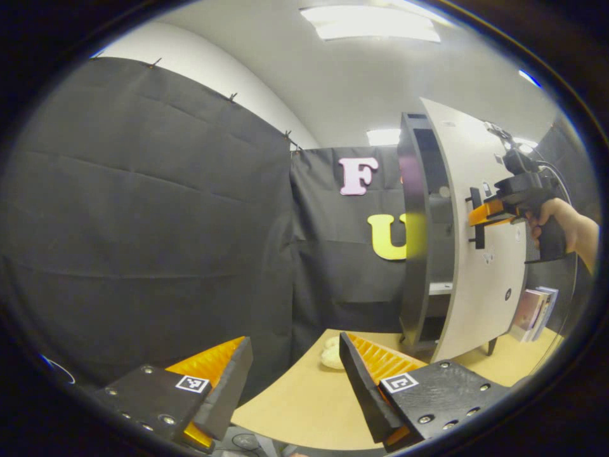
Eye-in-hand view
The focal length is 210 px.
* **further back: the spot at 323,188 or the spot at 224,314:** the spot at 323,188
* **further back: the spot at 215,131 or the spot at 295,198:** the spot at 295,198
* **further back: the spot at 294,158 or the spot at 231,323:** the spot at 294,158
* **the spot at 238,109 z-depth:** 42 in
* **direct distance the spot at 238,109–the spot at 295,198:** 34 in
